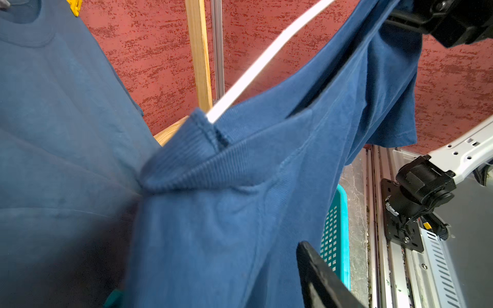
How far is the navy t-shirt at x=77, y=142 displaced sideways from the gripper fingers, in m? left: 0.195 m
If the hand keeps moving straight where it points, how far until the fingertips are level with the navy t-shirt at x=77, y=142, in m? about 0.123 m
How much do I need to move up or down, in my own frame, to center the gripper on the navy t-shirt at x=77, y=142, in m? up: 0.007 m
